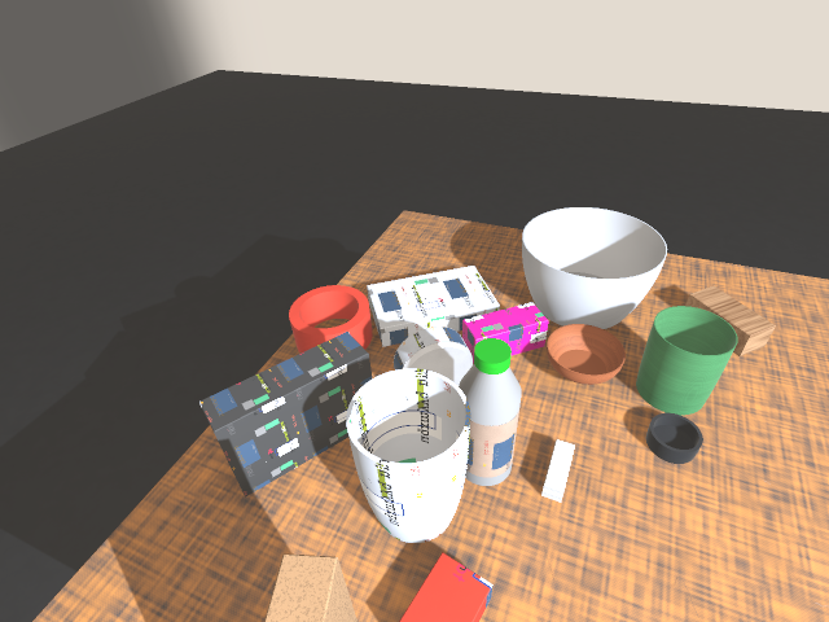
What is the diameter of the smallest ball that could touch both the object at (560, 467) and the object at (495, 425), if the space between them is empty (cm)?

3.4

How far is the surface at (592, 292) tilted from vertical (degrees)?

6

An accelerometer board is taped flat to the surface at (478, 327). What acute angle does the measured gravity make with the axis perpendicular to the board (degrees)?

1

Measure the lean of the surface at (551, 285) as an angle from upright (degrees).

8

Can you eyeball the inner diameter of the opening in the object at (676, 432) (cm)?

4.2

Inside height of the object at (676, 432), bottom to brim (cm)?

1.5

